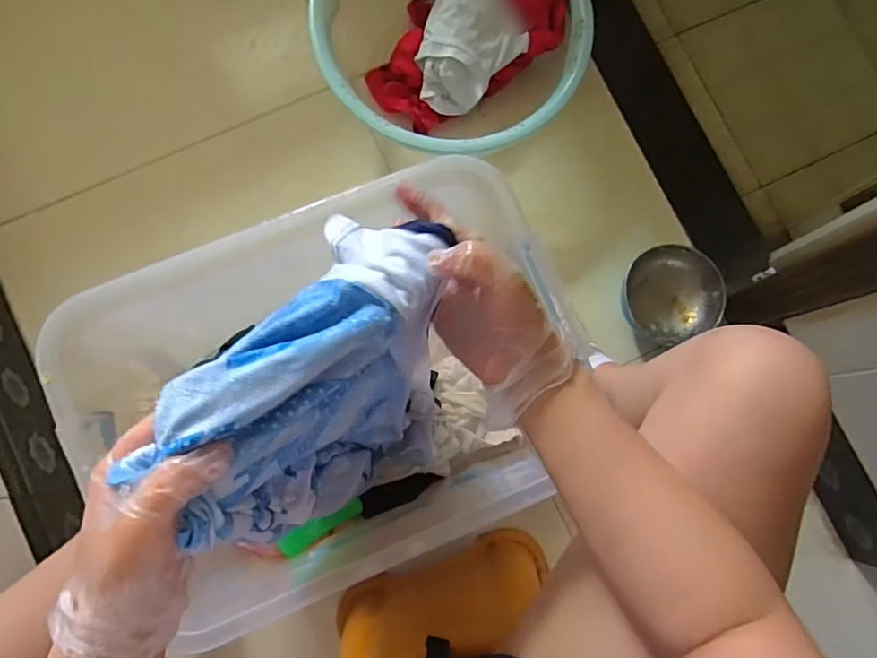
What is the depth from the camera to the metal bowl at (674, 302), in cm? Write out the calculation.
Opposite edges: (669, 244), (669, 348)
True size across the line of sight ≈ 15.6 cm
Size in pixels = 348 - 244 = 104 px
Focal length ≈ 540 px
Depth = focal length · true size / size in pixels = 540 · 15.6 / 104 = 81.0 cm
